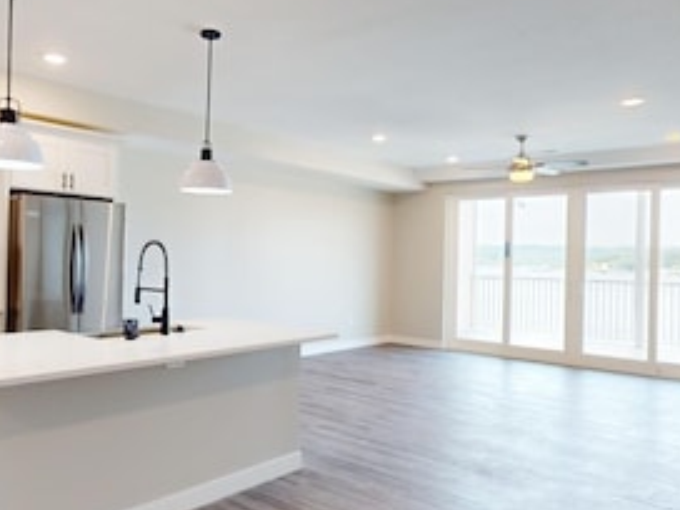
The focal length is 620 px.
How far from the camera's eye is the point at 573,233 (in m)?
8.09

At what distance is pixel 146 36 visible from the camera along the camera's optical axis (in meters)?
3.57

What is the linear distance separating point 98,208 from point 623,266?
6160 millimetres

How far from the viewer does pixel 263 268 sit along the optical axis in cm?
740

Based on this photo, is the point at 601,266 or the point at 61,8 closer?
the point at 61,8

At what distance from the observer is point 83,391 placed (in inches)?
106

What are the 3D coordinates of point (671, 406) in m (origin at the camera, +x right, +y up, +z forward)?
(2.96, -1.38, 6.01)

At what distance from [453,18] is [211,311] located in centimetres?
441

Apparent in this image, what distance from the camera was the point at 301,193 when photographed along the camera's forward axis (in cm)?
795

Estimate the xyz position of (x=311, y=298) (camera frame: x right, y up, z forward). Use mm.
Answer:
(-436, -576, 8150)

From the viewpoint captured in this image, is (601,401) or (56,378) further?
(601,401)

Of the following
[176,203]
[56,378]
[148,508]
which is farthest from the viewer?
[176,203]

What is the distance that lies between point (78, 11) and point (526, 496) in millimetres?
3638

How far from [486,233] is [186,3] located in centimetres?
658

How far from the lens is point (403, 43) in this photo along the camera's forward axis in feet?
12.4

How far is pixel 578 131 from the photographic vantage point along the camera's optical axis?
6370mm

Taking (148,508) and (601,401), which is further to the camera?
(601,401)

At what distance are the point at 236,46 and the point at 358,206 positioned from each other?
209 inches

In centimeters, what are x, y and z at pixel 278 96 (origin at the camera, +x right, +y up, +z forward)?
(-53, 129, 495)

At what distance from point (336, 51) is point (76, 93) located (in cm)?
217

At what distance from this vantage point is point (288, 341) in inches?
133

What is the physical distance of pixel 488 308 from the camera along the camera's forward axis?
894 cm

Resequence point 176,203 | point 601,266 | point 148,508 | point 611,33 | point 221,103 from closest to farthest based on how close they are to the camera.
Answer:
point 148,508 < point 611,33 < point 221,103 < point 176,203 < point 601,266
